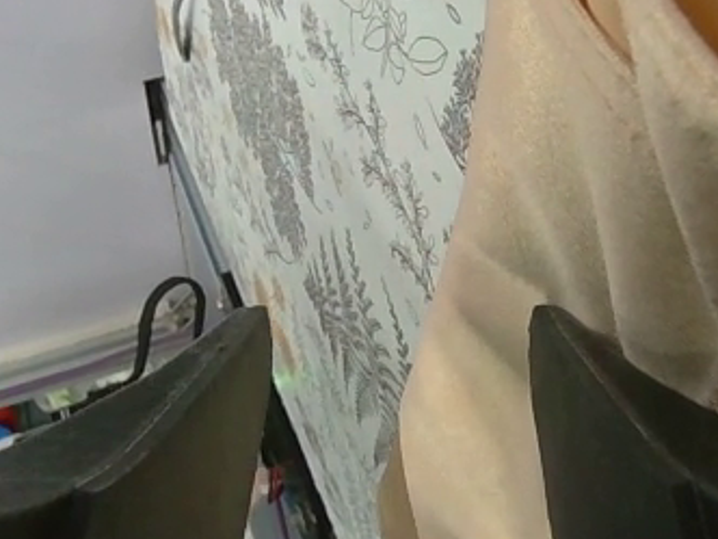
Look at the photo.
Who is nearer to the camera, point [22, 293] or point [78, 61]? Point [78, 61]
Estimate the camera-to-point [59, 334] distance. 883 mm
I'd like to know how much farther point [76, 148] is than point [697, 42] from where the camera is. 649 mm
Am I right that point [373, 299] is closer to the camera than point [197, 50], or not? Yep
